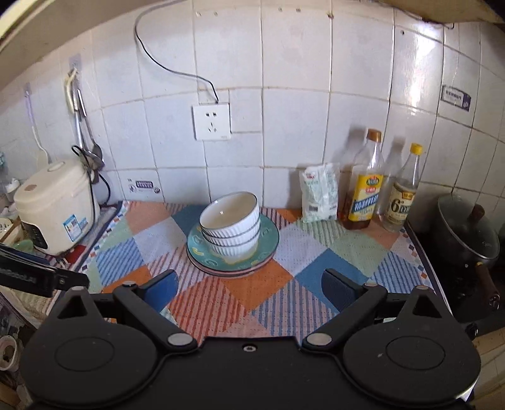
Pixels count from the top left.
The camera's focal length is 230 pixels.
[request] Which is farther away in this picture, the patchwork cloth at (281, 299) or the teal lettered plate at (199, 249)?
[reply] Farther: the teal lettered plate
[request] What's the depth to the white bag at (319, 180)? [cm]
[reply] It's about 55.6 cm away.
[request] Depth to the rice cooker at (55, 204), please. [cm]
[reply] I'd say 44.0 cm.
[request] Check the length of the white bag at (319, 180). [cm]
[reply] About 14.0 cm.
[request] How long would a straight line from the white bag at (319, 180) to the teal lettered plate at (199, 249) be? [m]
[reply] Close to 0.333 m.
